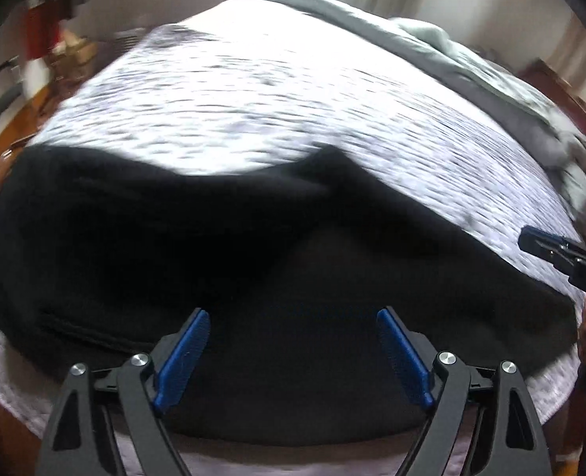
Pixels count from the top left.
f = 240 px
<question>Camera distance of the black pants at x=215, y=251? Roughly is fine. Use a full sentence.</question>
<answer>The black pants at x=215, y=251 lies at roughly 16 cm from the camera.</answer>
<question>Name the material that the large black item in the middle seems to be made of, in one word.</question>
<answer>Fabric</answer>
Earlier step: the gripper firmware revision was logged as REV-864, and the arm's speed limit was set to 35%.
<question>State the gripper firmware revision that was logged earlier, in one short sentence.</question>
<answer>The logged gripper firmware revision was REV-864.</answer>
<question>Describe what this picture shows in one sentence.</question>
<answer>A black piece of clothing or cloth lies spread on a patterned grey and white bedspread, with black gripper fingers with blue pads at the bottom edge.</answer>
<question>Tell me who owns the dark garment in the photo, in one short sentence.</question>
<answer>I can't tell who owns it from the photo.</answer>
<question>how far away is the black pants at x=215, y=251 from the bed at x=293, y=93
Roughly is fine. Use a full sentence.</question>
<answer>distance from the bed at x=293, y=93 to the black pants at x=215, y=251 is roughly 26 cm</answer>
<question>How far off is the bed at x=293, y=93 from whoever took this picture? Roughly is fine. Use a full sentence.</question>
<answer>The bed at x=293, y=93 has a depth from the camera of 30 cm.</answer>
